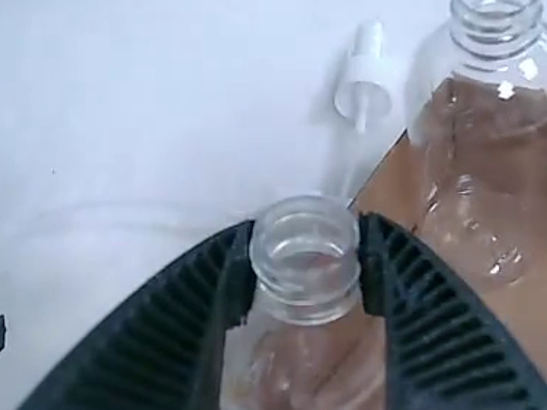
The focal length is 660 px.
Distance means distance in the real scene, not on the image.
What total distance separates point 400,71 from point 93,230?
15.3cm

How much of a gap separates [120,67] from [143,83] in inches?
0.89

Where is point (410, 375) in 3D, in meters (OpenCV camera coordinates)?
(0.020, 0.025, 0.096)

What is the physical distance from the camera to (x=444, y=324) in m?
0.105

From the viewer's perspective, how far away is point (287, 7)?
347 millimetres

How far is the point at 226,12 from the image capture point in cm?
35.9

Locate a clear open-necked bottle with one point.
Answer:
[301,320]

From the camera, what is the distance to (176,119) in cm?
31.7

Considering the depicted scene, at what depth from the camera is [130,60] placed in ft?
1.161

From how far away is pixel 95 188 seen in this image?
0.995 feet

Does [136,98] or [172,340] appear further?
[136,98]

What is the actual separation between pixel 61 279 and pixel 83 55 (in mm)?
145

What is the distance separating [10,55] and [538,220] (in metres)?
0.299

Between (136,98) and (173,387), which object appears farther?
(136,98)

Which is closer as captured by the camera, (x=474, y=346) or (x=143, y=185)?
(x=474, y=346)

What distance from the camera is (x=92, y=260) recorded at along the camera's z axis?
0.279 meters

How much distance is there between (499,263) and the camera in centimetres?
23.4

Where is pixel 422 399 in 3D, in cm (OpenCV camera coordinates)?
(2.1, 2.7, 9.2)
